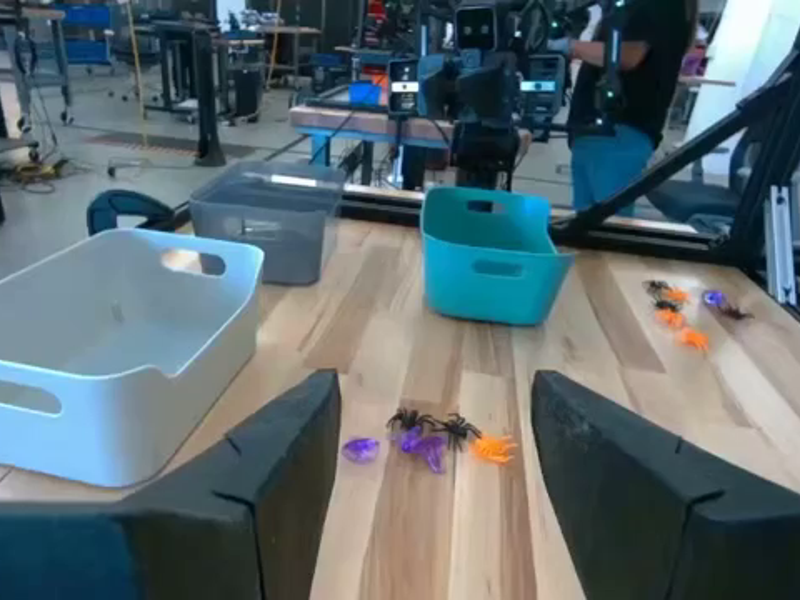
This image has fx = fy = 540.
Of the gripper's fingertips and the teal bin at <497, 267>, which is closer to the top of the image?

the teal bin at <497, 267>

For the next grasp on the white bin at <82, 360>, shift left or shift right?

left

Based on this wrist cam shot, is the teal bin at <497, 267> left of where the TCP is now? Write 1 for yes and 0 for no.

0

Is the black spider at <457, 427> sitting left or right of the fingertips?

right

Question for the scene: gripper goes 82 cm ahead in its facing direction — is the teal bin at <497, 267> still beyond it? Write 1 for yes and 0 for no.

0

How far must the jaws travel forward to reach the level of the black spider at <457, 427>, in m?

0.225 m

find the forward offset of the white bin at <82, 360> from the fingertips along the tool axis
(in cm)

27.1 cm

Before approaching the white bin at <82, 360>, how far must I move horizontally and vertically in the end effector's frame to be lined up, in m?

left 0.246 m, down 0.123 m

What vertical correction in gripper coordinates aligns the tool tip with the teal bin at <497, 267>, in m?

down 0.077 m

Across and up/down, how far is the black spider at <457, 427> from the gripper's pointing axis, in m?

right 0.034 m, down 0.151 m

